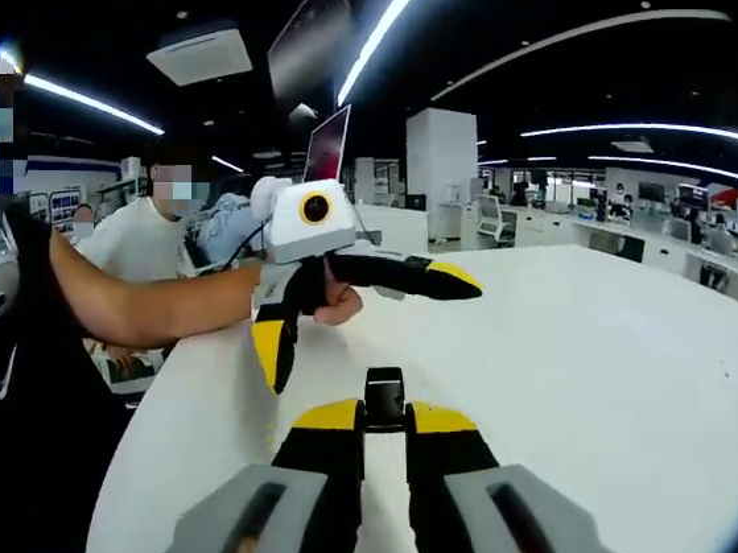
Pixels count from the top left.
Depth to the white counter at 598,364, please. Close to 20.6 cm.
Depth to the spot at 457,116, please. Close to 433.5 cm.
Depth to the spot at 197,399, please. Close to 20.3 cm.
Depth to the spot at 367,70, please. Close to 315.5 cm.
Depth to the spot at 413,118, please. Close to 478.4 cm.
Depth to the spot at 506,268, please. Close to 56.9 cm.
